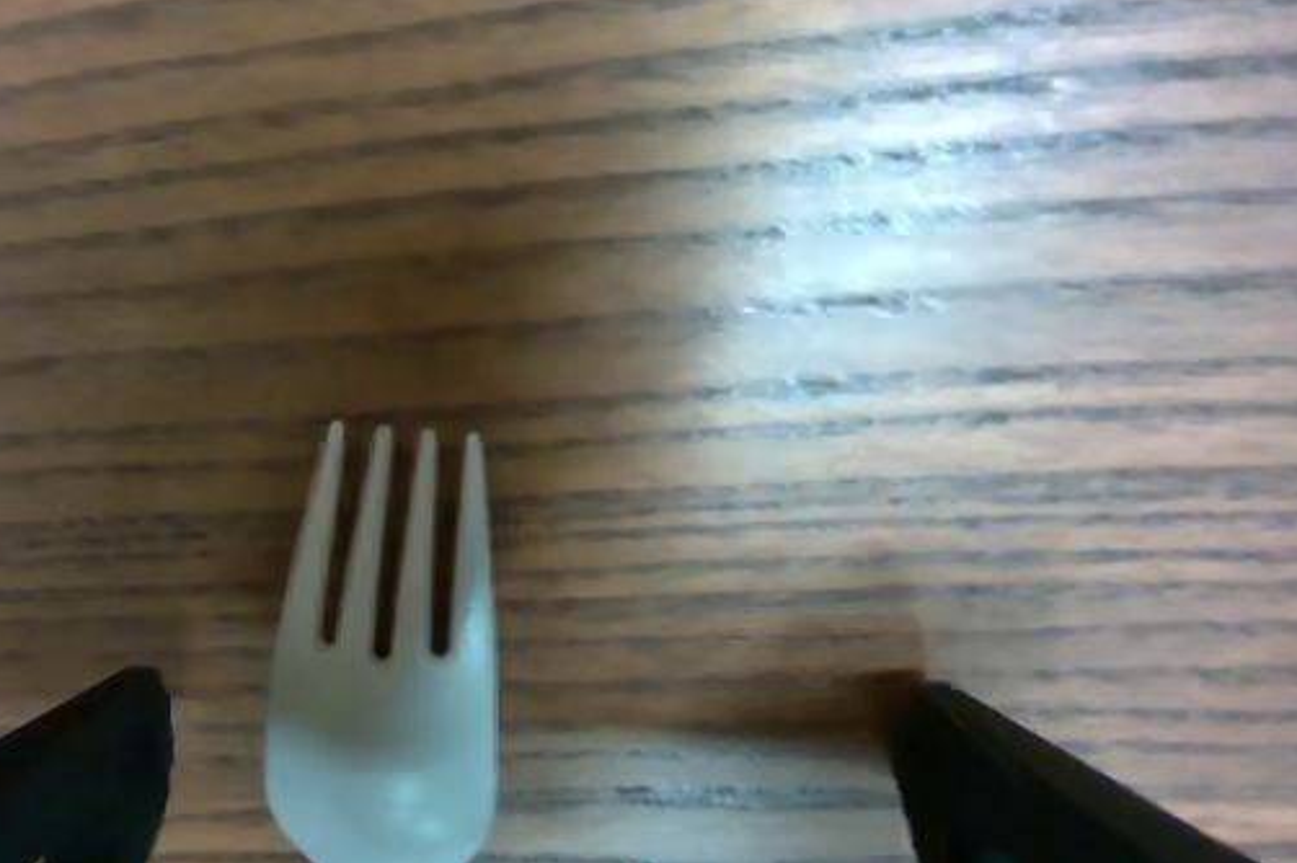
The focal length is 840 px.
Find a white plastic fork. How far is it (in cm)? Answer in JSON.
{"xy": [378, 760], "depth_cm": 9.2}
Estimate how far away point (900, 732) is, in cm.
9.7
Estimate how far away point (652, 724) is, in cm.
10.0
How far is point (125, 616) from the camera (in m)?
0.103
